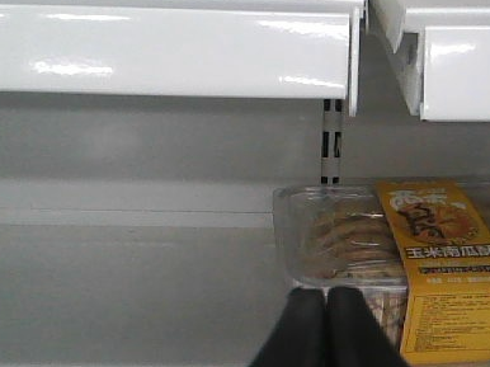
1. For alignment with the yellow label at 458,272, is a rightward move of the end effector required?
yes
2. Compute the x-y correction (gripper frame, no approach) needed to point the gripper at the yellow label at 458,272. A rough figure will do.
4 inches right, 6 inches down
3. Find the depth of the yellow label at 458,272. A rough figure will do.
17 inches
